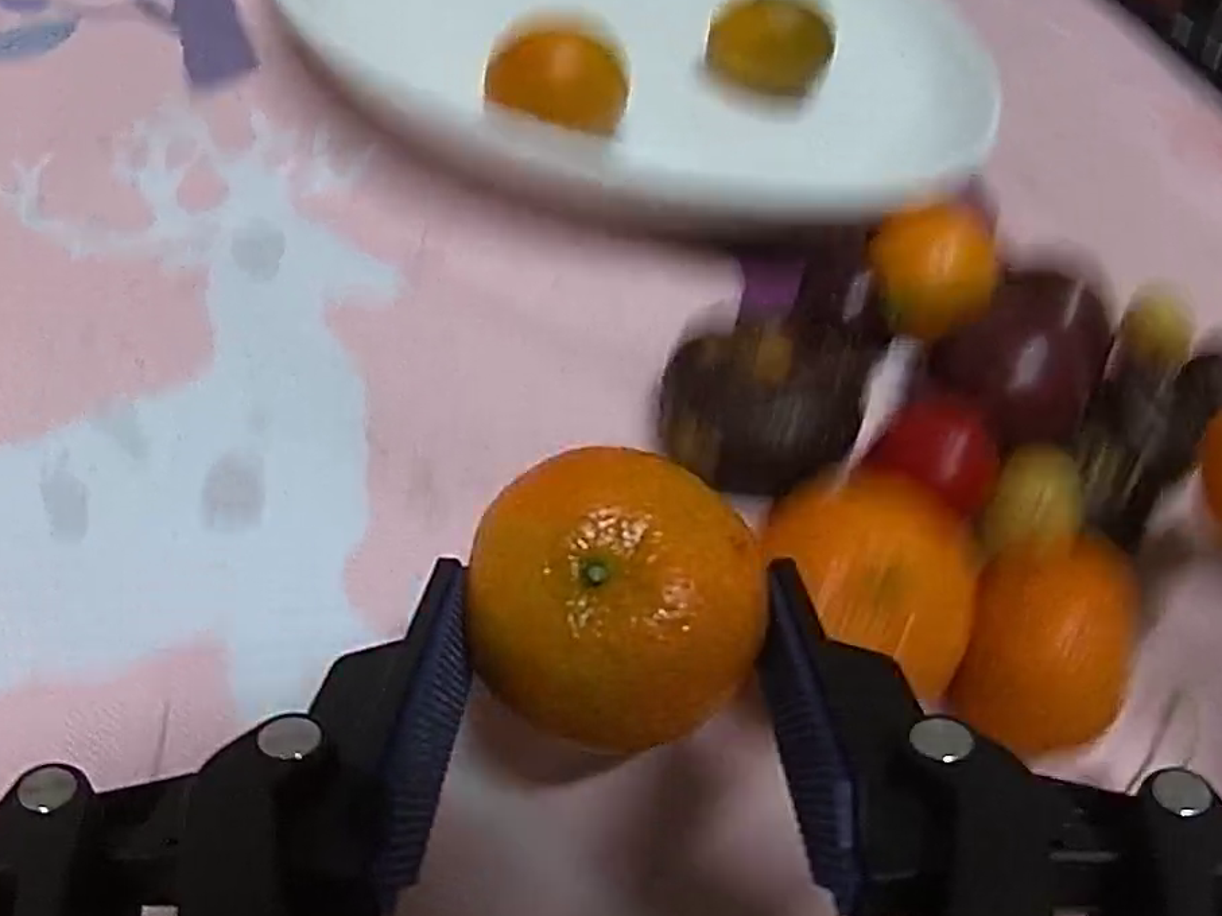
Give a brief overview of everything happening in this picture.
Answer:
A black two-fingered gripper holds an orange citrus fruit above a pink cloth with pale blue designs. A cluster of orange, red, yellowish and dark produce lies to the right, blurred by motion. At the top, a white plate holds two small round orange-yellow items.
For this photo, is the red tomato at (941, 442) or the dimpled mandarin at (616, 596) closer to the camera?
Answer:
the dimpled mandarin
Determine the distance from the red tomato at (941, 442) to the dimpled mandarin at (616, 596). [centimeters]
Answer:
9.1cm
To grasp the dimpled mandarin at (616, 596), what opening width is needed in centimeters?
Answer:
4.0cm
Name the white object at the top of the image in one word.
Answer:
Plate
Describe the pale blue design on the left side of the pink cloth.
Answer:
It is the silhouette of a deer with branching antlers.
